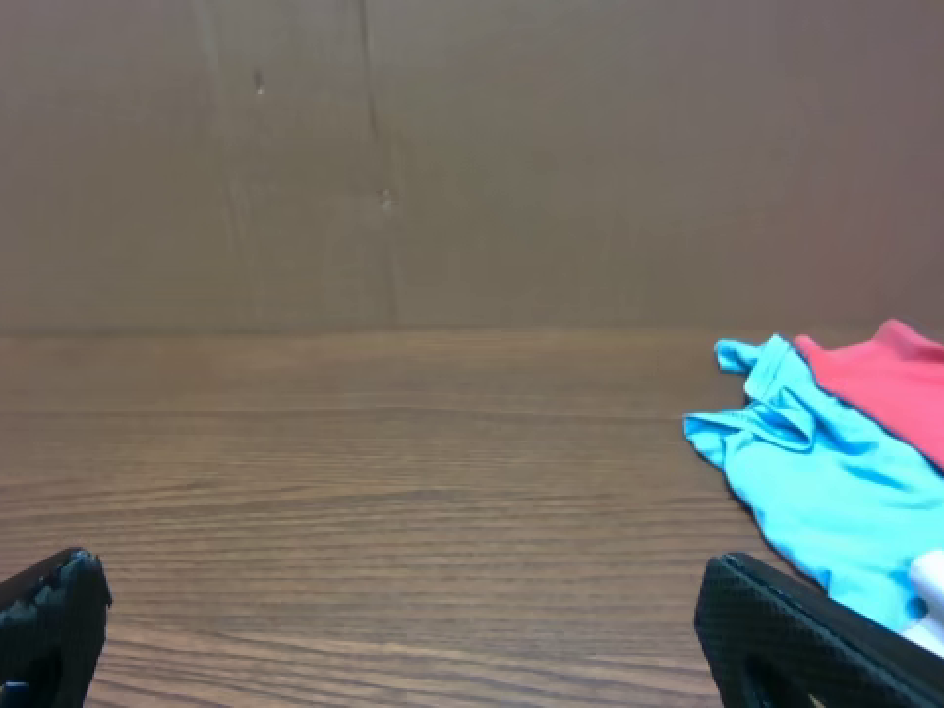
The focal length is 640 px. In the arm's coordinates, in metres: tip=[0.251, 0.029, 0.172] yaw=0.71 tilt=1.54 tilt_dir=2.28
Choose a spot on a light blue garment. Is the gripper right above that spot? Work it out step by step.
Light blue garment: at (854, 504)
Going straight down, the gripper lands: below the picture
Offset right in the picture: about 0.239 m
Offset up in the picture: about 0.210 m
Picture right, in the arm's axes = (cos(yaw), sin(yaw)) = (cos(0.71), sin(0.71)) = (0.758, 0.652)
Picture up, in the arm's axes = (-sin(yaw), cos(yaw)) = (-0.652, 0.758)
Move = offset right * picture right + offset up * picture up = 0.239 * (0.758, 0.652) + 0.210 * (-0.652, 0.758) = (0.044, 0.315) m
Goal = tip + move = (0.251, 0.029) + (0.044, 0.315) = (0.295, 0.344) m
Distance to move = sqrt(0.044^2 + 0.315^2) = 0.318 m
Lined up (within 0.02 m)? 0.318 >= 0.02, so no
